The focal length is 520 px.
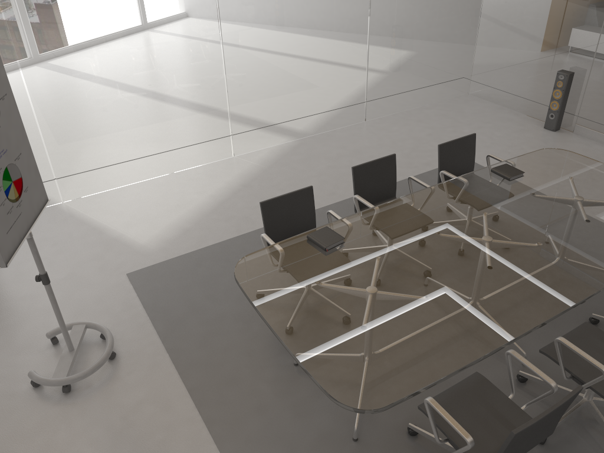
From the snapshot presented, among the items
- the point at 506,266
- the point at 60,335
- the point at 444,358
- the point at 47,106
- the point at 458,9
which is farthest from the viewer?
the point at 458,9

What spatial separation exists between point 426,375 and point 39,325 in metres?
2.81

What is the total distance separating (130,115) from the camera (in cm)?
518

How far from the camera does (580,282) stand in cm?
287

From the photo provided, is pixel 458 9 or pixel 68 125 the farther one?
pixel 458 9

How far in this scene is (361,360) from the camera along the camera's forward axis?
244 cm

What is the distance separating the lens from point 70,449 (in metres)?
2.91

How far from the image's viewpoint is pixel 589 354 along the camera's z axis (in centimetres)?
283

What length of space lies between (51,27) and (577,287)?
176 inches

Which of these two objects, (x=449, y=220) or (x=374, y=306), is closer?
(x=374, y=306)

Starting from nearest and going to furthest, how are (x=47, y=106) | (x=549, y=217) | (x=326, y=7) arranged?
1. (x=549, y=217)
2. (x=47, y=106)
3. (x=326, y=7)

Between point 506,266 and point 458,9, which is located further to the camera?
point 458,9

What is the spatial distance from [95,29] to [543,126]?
5.22 m

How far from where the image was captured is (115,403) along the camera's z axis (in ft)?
10.4

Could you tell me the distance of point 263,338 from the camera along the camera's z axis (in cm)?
357

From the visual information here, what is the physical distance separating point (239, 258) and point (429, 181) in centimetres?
223

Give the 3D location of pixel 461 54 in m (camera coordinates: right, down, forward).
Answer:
(2.18, -2.35, 7.16)

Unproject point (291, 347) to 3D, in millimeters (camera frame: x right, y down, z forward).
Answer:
(-53, 583, 2529)

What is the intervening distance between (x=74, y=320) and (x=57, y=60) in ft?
7.74

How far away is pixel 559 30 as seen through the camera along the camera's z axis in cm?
611

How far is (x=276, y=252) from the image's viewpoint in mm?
3183

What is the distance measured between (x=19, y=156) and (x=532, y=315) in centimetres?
284

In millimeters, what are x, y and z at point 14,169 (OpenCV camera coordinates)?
(-1521, -301, 2767)
